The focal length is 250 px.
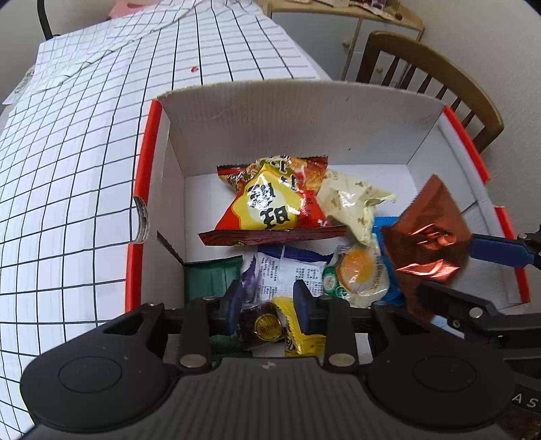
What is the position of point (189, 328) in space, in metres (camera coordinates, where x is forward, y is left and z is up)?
(0.077, 0.026, -0.035)

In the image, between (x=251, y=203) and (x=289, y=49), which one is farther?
(x=289, y=49)

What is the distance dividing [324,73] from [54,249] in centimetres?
47.5

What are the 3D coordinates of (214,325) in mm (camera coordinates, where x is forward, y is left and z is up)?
(95, 22, -40)

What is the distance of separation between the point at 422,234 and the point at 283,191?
0.334 ft

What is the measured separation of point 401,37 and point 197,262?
73.1 centimetres

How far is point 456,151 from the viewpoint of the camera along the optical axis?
0.630 ft

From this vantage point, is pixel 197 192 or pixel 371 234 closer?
pixel 371 234

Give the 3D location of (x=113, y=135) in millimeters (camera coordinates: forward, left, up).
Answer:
(292, 217, 127)

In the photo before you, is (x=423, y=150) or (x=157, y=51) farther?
(x=157, y=51)

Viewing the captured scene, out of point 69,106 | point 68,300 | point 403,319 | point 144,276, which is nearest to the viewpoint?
point 403,319

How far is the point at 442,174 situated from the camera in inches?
8.74

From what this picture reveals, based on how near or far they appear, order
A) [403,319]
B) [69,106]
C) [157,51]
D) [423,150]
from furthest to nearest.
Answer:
[157,51] → [69,106] → [423,150] → [403,319]

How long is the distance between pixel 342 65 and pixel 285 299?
82.5 cm

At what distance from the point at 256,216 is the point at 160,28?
0.619 metres

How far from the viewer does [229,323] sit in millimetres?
97

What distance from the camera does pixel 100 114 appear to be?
0.311 m

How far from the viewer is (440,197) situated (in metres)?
0.141

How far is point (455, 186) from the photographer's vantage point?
0.202 meters

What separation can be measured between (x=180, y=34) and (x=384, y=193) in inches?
22.06

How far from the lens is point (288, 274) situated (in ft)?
0.668

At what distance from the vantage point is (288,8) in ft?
1.577

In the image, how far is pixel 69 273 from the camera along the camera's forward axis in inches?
8.23
